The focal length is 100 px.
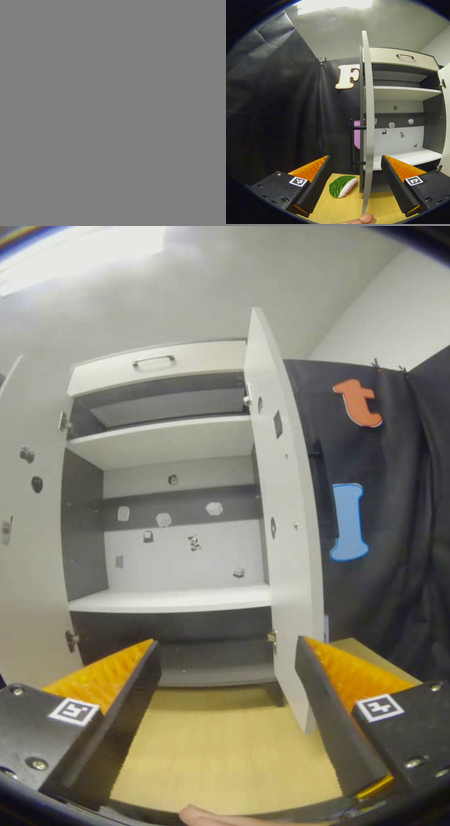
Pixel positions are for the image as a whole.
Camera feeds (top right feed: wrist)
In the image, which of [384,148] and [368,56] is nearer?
[368,56]

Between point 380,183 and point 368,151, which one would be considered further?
point 380,183

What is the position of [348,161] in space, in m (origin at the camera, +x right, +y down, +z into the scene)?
(0.076, 0.529, 0.822)

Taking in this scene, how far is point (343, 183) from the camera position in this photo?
52.3cm

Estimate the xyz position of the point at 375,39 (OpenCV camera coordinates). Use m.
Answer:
(0.640, -1.640, 1.363)

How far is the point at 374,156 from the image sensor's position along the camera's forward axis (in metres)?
0.564

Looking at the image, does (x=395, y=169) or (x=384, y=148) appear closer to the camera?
(x=395, y=169)

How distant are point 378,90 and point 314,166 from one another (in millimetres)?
441

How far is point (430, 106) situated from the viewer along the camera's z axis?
46.7cm

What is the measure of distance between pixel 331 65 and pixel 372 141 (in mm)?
1005

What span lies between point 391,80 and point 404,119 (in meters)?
0.344

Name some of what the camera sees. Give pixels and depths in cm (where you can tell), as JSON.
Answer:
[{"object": "wooden floor", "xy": [343, 208]}, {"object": "watermelon-slice toy", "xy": [343, 186], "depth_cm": 48.6}]

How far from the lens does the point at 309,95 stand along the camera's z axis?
30.53 inches

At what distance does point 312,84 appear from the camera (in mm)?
817

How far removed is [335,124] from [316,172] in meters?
0.770

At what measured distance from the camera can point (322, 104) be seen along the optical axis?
907 mm

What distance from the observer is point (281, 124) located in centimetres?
46.6

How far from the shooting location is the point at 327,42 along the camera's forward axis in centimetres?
148.2
